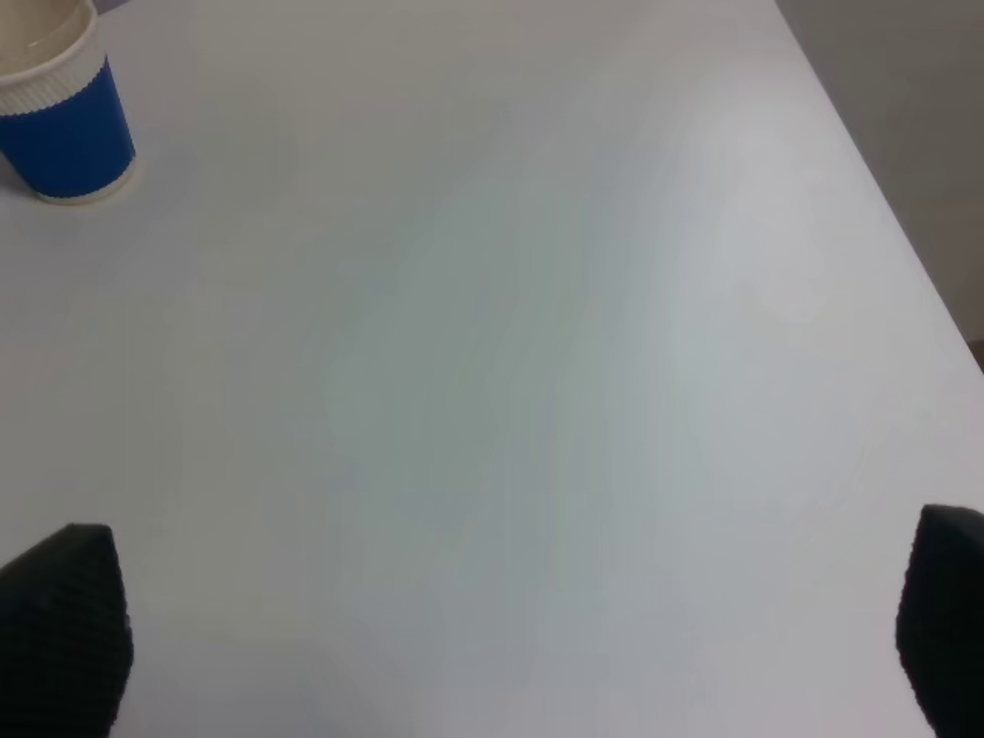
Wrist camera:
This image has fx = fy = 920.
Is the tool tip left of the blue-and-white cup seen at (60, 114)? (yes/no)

no

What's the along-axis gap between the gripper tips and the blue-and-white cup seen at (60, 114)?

34.7 cm

